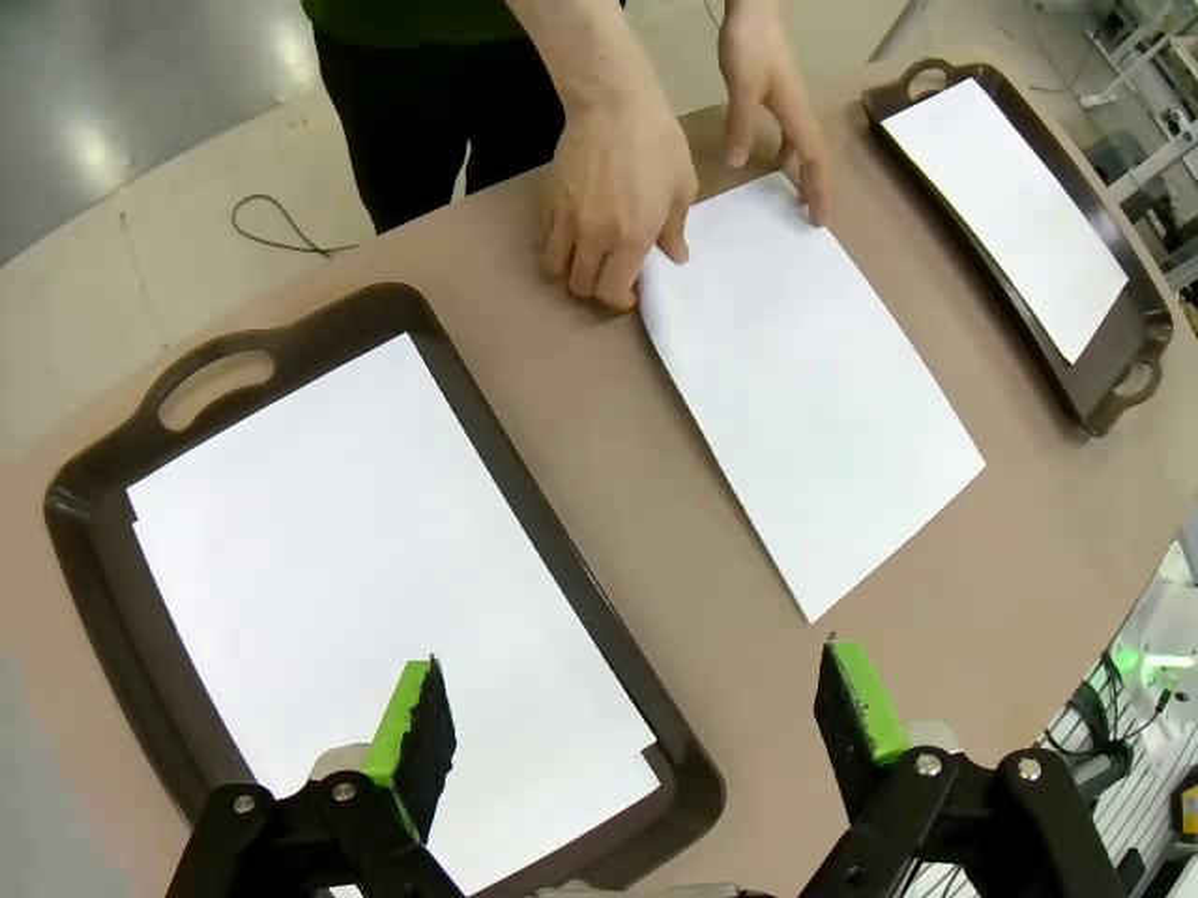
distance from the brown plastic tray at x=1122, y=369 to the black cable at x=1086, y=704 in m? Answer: 0.392 m.
